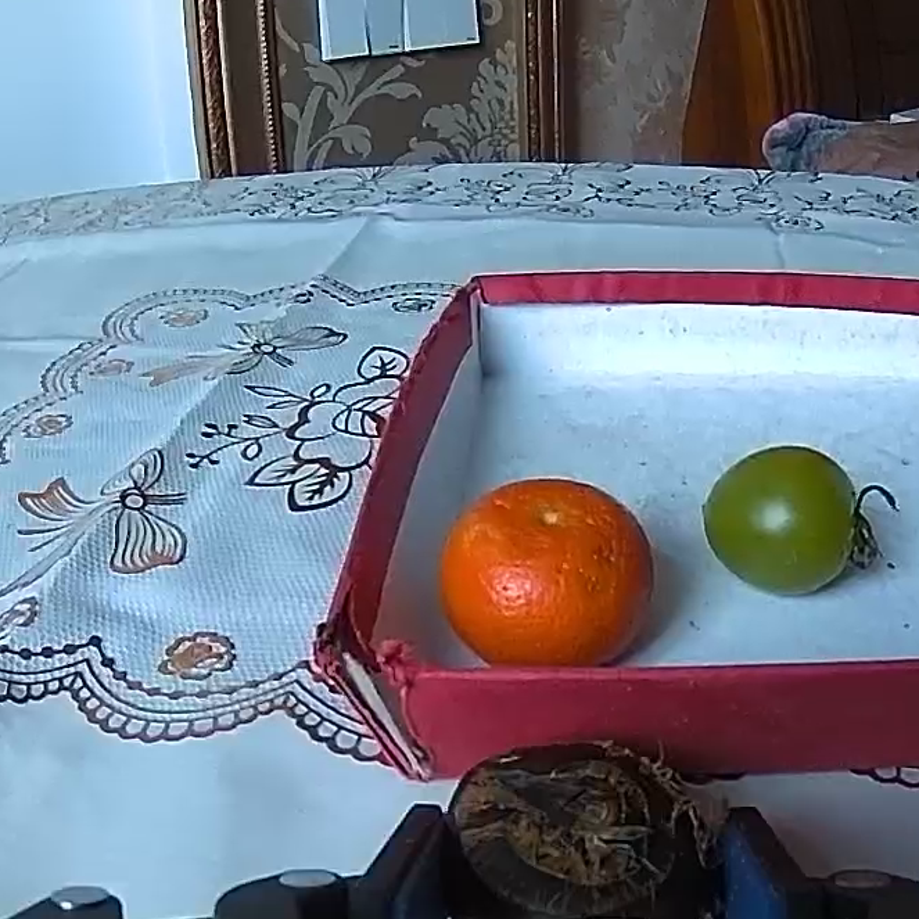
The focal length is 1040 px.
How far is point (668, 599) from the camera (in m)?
0.243
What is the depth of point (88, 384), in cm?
36.1
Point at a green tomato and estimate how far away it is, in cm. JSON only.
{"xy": [779, 517], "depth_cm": 22.8}
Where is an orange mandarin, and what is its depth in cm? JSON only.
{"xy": [546, 570], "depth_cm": 20.0}
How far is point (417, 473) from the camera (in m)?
0.252
